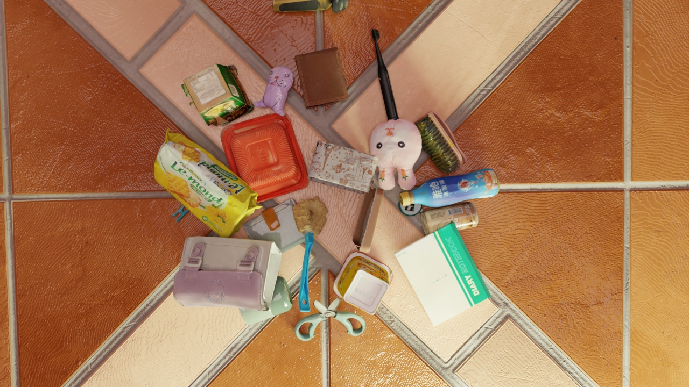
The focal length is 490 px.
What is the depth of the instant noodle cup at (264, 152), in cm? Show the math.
Opposite edges: (252, 118), (277, 196)
Real size ≈ 18.0 cm
Size in pixels = √((277 − 252)² + (196 − 118)²) = 82 px
Distance from the camera = focal length × real size / size in pixels = 490 × 18.0 / 82 = 107.6 cm
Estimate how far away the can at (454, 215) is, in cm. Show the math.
Opposite edges: (422, 225), (477, 214)
Real size ≈ 12.6 cm
Size in pixels = √((477 − 422)² + (225 − 214)²) = 56 px
Distance from the camera = focal length × real size / size in pixels = 490 × 12.6 / 56 = 110.2 cm
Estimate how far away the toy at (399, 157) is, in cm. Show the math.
Opposite edges: (389, 119), (389, 190)
Real size ≈ 15.7 cm
Size in pixels = 190 − 119 = 71 px
Distance from the camera = focal length × real size / size in pixels = 490 × 15.7 / 71 = 108.4 cm
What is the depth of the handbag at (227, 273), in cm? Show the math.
Opposite edges: (174, 275), (277, 275)
Real size ≈ 21.8 cm
Size in pixels = 277 − 174 = 103 px
Distance from the camera = focal length × real size / size in pixels = 490 × 21.8 / 103 = 103.7 cm
